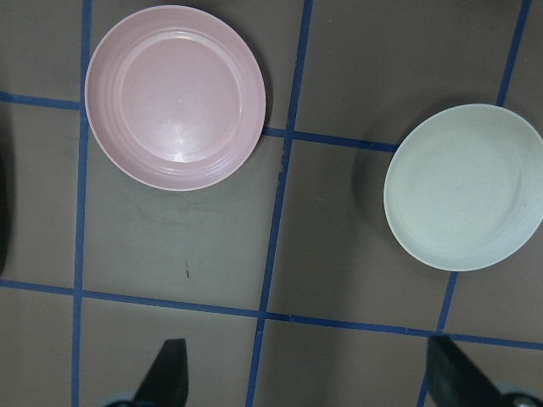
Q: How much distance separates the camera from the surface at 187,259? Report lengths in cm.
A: 50.6 centimeters
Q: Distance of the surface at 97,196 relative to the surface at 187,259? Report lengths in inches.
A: 5.4 inches
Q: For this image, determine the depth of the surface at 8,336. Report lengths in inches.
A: 20.7 inches
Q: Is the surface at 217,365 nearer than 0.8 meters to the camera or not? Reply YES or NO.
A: YES
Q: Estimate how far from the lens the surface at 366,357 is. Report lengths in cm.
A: 54.1 centimeters
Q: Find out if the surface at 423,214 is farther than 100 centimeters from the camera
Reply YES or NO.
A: NO
